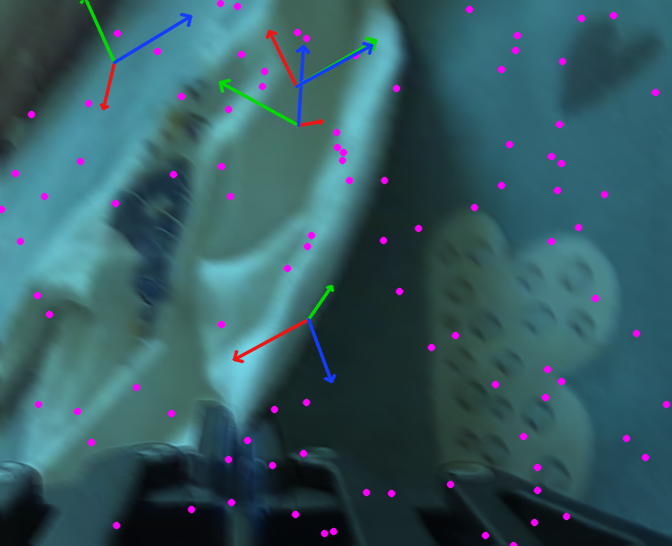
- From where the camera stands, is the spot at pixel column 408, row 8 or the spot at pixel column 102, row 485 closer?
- The spot at pixel column 102, row 485
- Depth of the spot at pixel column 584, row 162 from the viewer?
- 0.217 metres
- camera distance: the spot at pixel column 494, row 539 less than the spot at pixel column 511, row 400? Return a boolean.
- True
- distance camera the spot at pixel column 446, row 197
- 0.262 metres
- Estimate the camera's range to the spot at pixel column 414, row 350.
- 0.243 metres
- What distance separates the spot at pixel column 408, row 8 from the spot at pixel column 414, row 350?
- 0.187 metres
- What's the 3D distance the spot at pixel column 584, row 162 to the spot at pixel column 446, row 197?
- 0.061 metres
